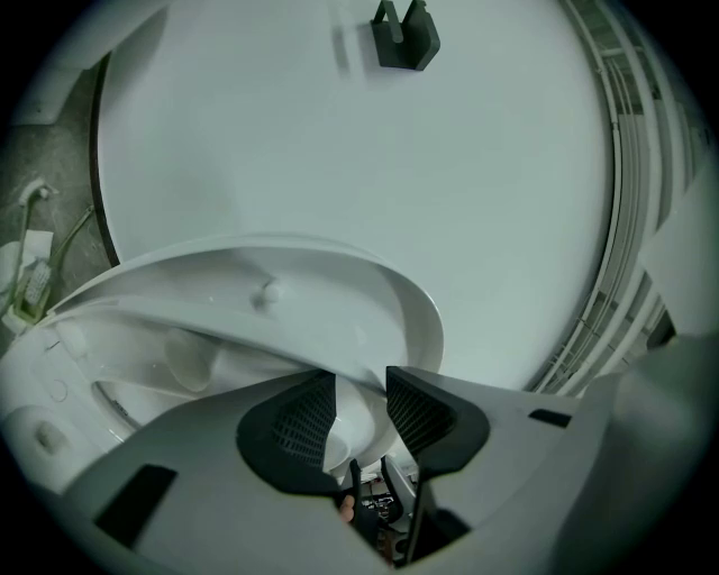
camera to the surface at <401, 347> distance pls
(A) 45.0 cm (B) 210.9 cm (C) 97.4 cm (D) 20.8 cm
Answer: (D)
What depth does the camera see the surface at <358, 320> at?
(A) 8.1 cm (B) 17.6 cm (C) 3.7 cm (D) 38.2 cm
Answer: (B)
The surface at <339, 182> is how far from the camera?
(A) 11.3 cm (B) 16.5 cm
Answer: (B)
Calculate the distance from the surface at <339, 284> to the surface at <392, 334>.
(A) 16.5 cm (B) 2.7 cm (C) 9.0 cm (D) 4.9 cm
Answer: (C)
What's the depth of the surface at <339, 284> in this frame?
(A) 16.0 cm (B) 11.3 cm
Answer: (A)
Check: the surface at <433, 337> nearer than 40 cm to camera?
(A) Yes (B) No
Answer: (A)
